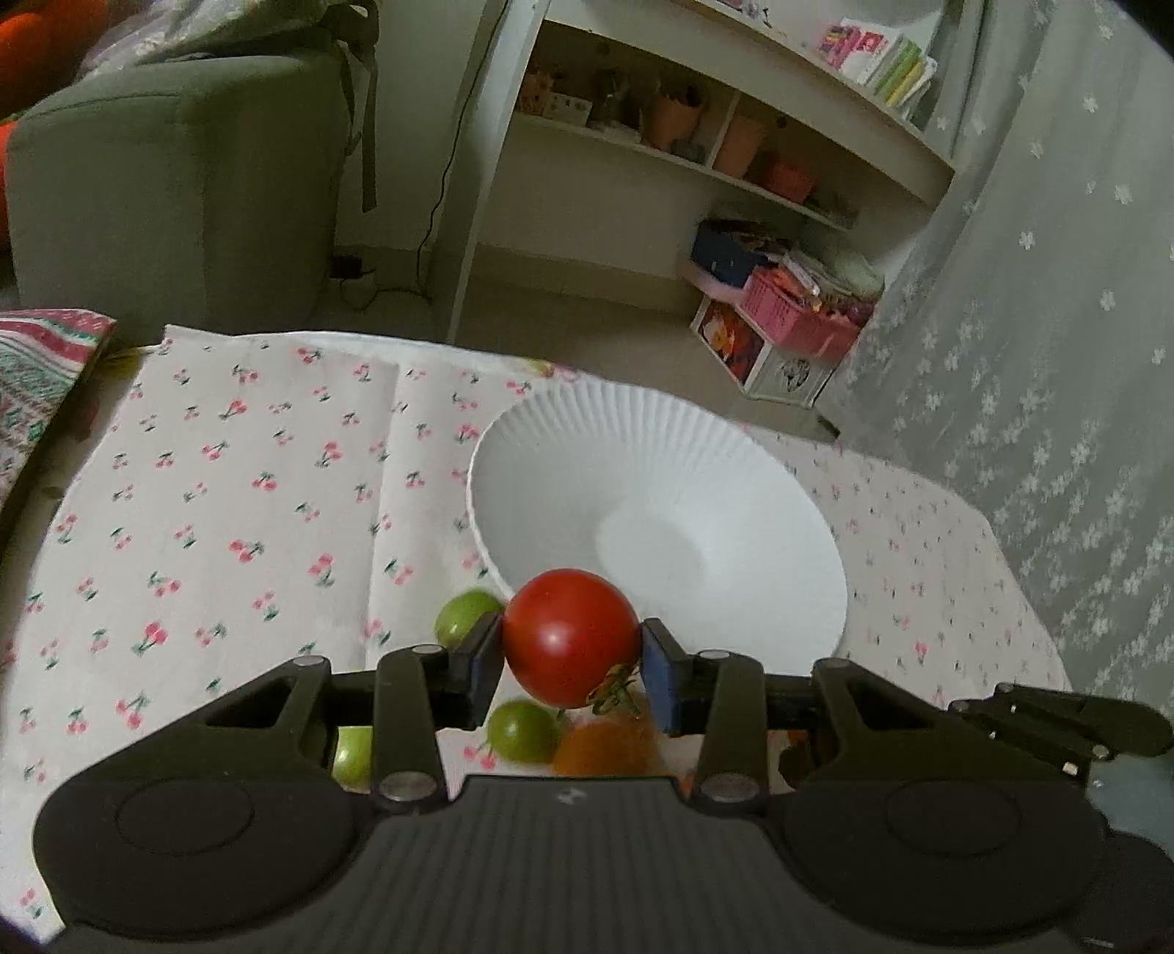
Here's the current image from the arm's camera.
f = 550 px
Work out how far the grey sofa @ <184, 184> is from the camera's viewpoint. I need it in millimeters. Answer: around 230 mm
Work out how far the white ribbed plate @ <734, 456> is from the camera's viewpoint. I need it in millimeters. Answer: around 339 mm
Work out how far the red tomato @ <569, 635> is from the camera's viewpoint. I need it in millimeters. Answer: around 132 mm
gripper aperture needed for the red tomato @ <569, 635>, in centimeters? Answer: around 3.6 cm
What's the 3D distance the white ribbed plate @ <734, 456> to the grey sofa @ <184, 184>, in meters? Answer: around 0.397 m
